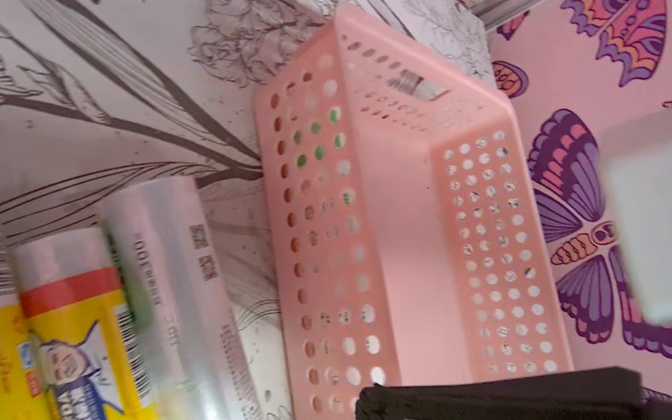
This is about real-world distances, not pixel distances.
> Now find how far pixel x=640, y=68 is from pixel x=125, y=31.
63 centimeters
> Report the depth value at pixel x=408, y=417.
15 centimeters
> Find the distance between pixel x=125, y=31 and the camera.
24 centimeters
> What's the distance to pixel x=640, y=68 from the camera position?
65 centimeters
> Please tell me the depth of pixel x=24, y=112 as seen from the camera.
19 centimeters
